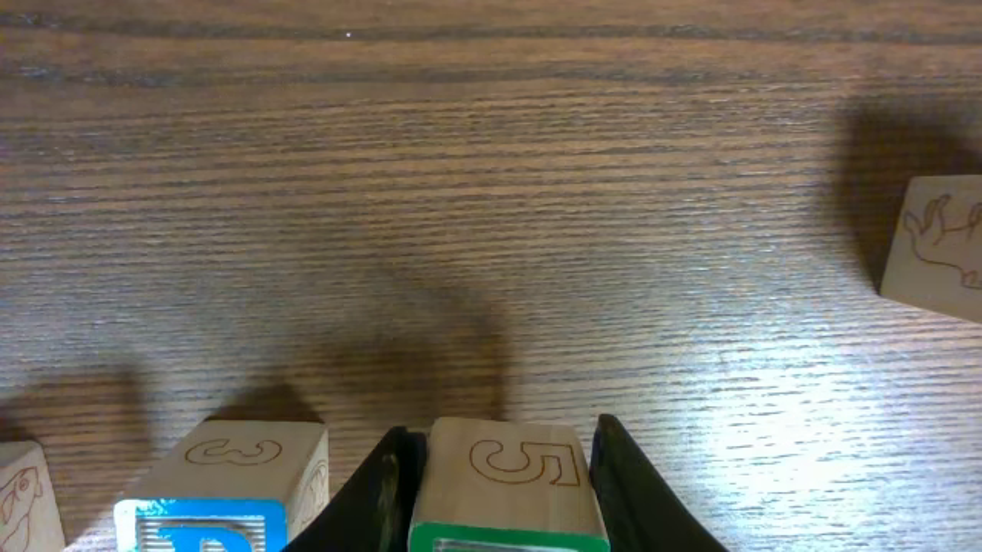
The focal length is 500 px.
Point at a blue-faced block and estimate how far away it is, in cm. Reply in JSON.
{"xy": [229, 469], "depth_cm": 9.8}
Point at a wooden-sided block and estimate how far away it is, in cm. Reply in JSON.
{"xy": [936, 232], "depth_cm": 10.7}
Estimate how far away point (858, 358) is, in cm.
12.4
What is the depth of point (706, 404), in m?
0.124
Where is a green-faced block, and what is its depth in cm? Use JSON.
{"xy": [499, 483], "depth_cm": 8.4}
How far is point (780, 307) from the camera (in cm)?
12.1
